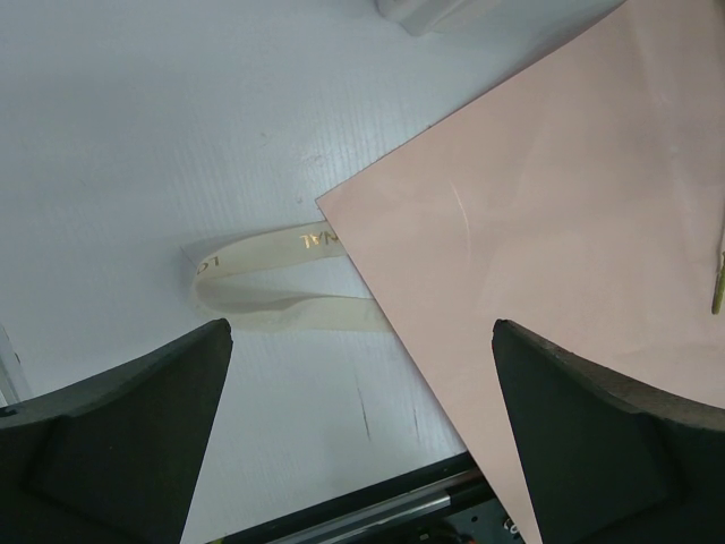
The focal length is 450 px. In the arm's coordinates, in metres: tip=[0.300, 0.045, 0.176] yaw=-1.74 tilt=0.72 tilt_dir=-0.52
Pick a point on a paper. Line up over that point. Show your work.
Paper: at (560, 209)
Where the gripper would land: (295, 255)
Gap right in the picture ≈ 0.205 m
Gap up in the picture ≈ 0.027 m
Picture right, in the arm's axes = (cos(yaw), sin(yaw)) = (cos(-1.74), sin(-1.74)) = (-0.168, -0.986)
Picture up, in the arm's axes = (-sin(yaw), cos(yaw)) = (0.986, -0.168)
Move = gap right × picture right + gap up × picture up = 0.205 × (-0.168, -0.986) + 0.027 × (0.986, -0.168) = (-0.008, -0.207) m
Target = tip + move = (0.300, 0.045) + (-0.008, -0.207) = (0.292, -0.162) m
Length of the move = √((-0.008)² + (-0.207)²) = 0.207 m
Lined up to begin with (within 0.02 m)? 0.207 ≥ 0.02, so no
